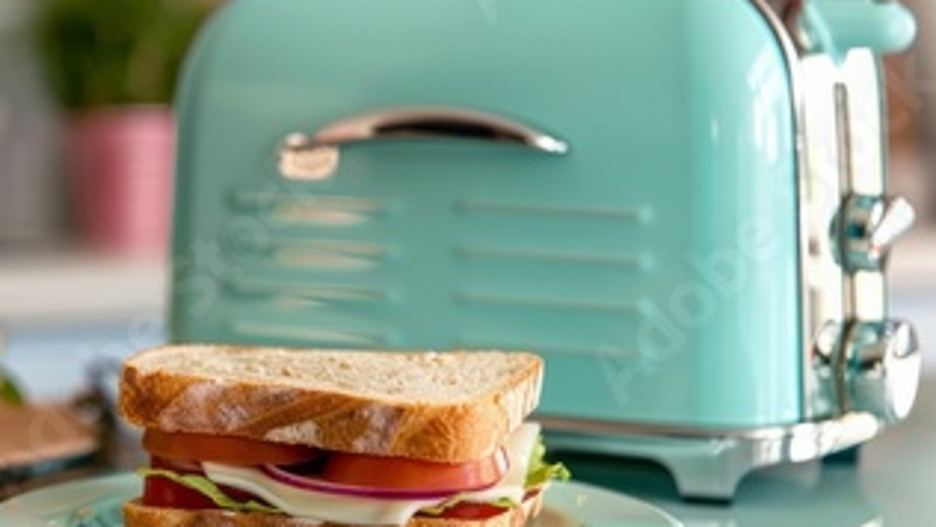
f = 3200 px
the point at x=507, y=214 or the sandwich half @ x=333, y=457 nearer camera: The sandwich half @ x=333, y=457
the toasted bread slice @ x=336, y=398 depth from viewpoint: 963 mm
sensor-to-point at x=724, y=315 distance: 1138 mm
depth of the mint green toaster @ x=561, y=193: 1175 mm
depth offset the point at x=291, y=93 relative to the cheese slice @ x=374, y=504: 300 mm
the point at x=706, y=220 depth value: 1139 mm
